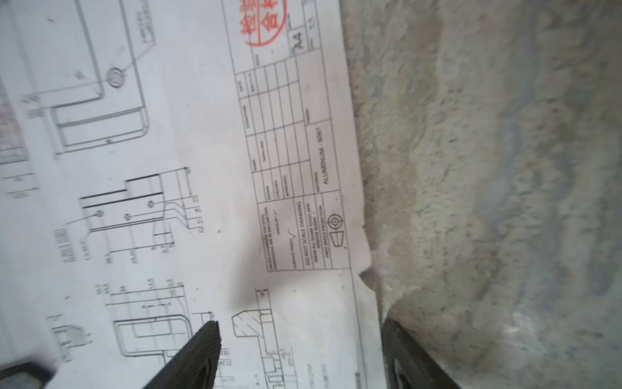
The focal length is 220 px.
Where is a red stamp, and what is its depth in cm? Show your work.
Pixel: (262, 22)
Edge pixels: (239, 23), (284, 23)
Size in the image = 284 − 239 = 45 px
True size ≈ 1.8 cm
Distance = focal length × true size / size in the image = 220 × 1.8 / 45 = 8.8 cm
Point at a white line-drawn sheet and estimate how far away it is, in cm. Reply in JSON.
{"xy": [184, 215], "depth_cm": 10.3}
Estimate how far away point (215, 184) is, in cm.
9.8
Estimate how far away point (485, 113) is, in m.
0.072
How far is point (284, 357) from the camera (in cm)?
10.6
